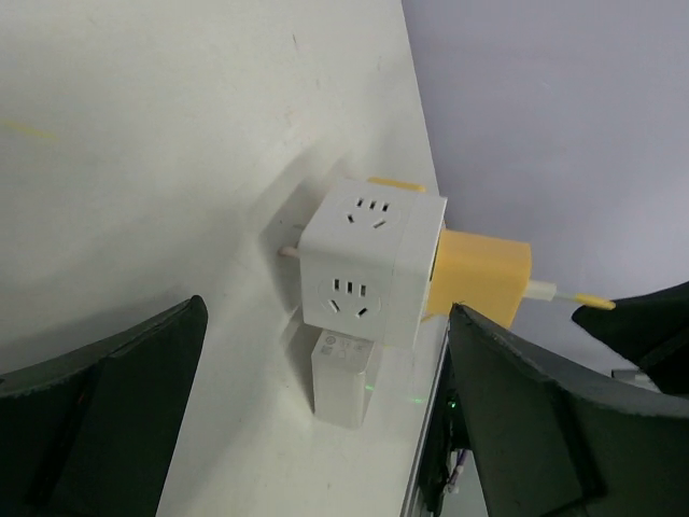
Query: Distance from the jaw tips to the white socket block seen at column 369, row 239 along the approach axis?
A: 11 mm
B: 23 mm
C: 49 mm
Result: C
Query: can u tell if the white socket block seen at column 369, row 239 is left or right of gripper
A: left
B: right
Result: B
